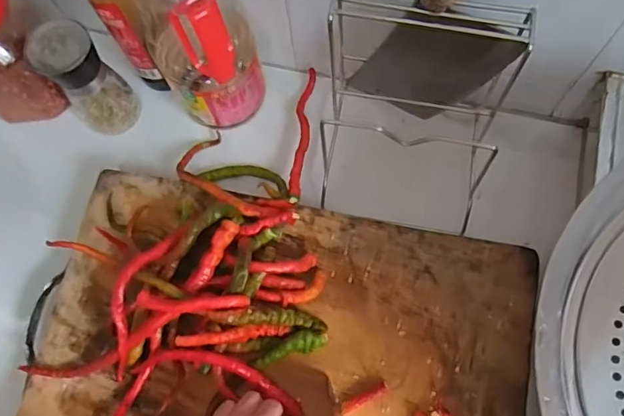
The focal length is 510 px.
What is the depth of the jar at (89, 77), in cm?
54.9
